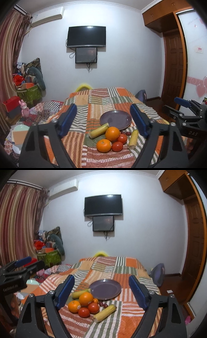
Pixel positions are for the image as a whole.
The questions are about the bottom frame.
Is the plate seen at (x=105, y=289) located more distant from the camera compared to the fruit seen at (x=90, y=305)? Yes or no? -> yes
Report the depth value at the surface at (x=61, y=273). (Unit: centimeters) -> 58.8 centimeters
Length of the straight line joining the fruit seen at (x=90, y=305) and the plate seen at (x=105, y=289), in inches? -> 6.9 inches
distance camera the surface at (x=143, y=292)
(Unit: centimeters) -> 7.8 centimeters
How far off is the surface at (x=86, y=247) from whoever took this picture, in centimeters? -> 162.8 centimeters
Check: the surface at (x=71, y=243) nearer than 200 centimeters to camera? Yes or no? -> yes
